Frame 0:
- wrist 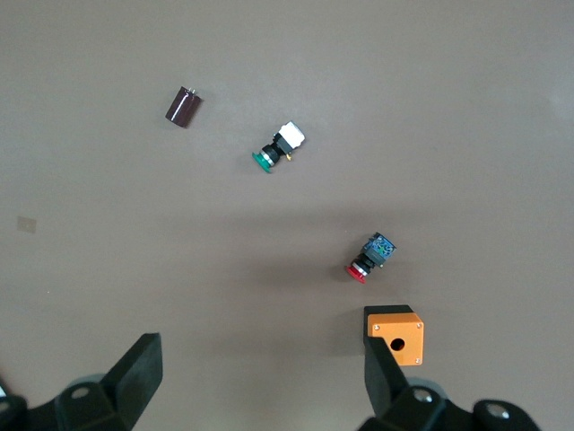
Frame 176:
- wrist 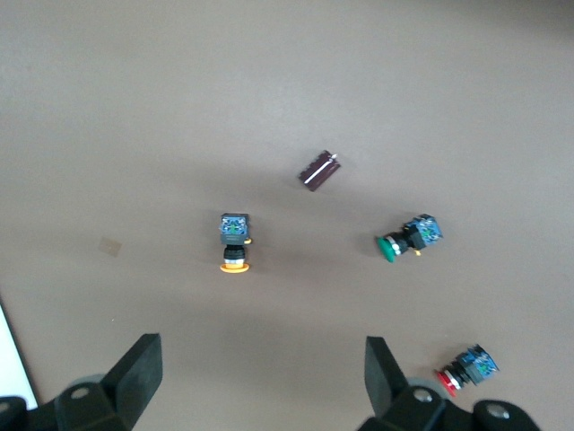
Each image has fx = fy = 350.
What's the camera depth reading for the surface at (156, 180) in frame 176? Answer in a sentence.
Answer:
It's roughly 481 mm from the lens.
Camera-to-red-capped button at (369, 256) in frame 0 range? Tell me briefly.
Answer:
Depth: 533 mm.
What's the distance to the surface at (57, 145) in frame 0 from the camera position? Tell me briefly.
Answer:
Somewhere near 531 mm.
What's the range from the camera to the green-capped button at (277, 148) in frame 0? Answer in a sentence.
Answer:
The depth is 506 mm.
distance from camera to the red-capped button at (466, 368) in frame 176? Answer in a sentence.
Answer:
It's roughly 491 mm from the lens.
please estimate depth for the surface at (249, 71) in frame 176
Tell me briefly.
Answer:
Maybe 449 mm.
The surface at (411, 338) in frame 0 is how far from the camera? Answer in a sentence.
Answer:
I'd estimate 519 mm.
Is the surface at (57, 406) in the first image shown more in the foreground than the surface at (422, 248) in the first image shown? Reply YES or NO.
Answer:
YES.
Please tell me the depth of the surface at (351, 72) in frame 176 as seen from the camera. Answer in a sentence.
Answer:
The surface at (351, 72) in frame 176 sits about 445 mm away.
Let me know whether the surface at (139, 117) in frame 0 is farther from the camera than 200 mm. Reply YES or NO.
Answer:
YES.
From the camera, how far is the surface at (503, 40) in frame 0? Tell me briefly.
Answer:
Close to 502 mm.
